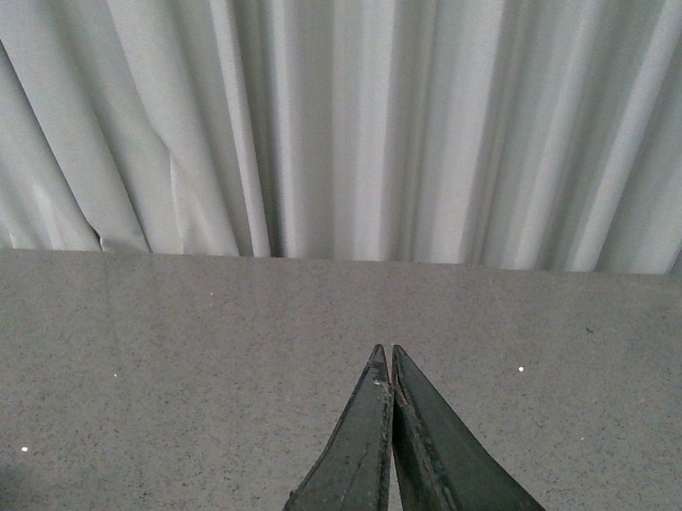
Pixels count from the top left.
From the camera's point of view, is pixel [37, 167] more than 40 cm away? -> yes
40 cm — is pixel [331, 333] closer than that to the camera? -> no
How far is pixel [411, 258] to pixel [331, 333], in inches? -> Estimated: 10.5 in.
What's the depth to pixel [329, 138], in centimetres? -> Looks like 65.3 cm.
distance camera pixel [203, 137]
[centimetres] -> Depth: 62.1 cm.
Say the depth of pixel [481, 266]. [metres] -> Depth: 0.696 m.
